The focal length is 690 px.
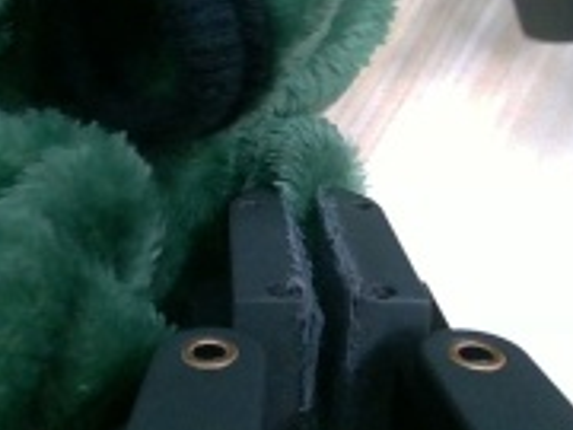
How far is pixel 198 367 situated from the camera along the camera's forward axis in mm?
67

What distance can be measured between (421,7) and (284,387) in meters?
0.120

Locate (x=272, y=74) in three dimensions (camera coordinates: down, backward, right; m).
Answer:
(-0.019, -0.095, -0.002)

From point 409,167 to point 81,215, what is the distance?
8.7 centimetres

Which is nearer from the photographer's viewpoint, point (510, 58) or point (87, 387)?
point (87, 387)

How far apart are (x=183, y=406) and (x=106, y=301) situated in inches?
0.71

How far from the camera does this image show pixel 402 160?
14.6cm

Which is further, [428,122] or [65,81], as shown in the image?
[428,122]

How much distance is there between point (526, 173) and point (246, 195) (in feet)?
0.255

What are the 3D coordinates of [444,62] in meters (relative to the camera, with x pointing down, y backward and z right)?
(-0.035, -0.162, 0.036)

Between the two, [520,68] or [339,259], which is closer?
[339,259]

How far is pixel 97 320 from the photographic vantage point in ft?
0.239

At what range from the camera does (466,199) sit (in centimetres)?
14.5

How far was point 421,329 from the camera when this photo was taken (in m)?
0.077

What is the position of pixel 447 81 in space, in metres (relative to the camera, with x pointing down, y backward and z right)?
(-0.030, -0.160, 0.036)

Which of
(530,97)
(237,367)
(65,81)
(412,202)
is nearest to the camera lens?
(237,367)

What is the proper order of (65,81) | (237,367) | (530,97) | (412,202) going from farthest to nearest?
(530,97) > (412,202) > (65,81) > (237,367)

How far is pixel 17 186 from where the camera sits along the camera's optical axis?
0.070 meters

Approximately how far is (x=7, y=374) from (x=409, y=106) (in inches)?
4.30

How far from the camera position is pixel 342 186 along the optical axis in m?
0.107

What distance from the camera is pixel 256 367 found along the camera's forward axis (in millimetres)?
67

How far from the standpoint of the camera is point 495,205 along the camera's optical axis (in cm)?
14.6
